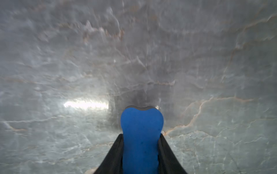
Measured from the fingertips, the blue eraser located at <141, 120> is 1 inch away.
